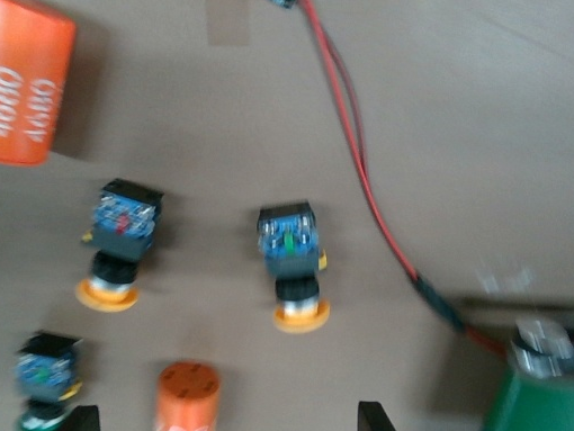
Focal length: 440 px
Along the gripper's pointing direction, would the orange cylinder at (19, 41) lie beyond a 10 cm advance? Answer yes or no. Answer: no
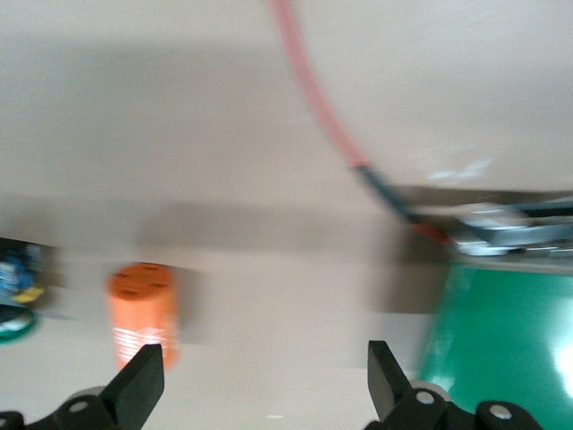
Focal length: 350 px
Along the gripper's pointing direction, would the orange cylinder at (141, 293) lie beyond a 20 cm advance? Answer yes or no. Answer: no
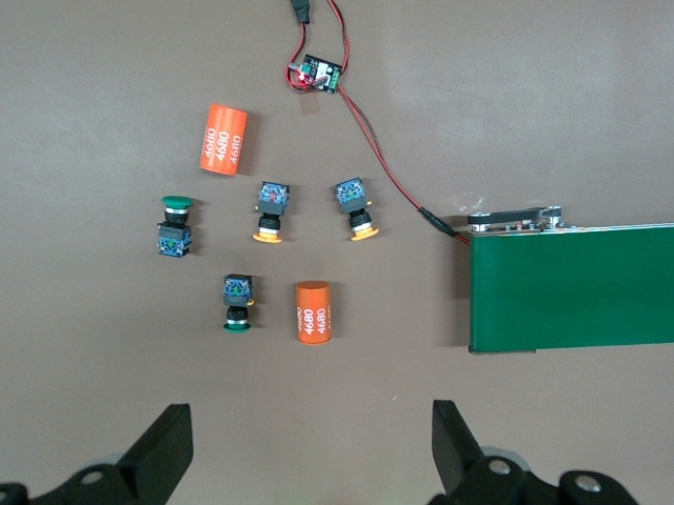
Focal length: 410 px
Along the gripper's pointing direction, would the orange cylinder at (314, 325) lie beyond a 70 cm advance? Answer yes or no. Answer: no
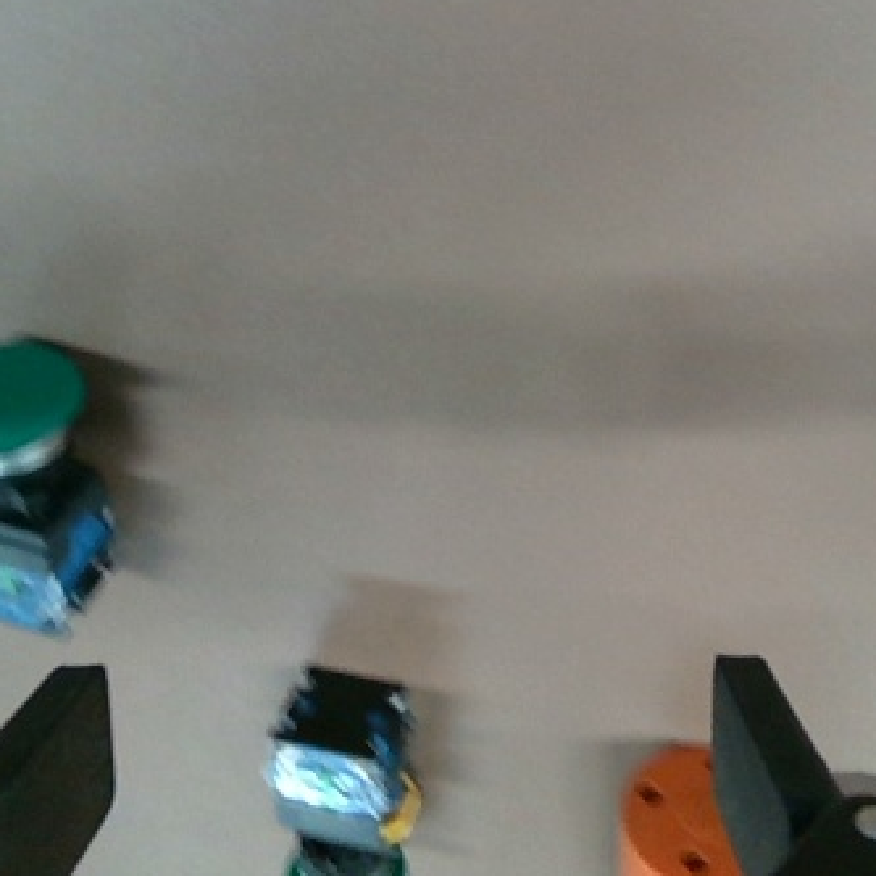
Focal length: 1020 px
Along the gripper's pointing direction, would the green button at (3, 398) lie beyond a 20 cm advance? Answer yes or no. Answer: no
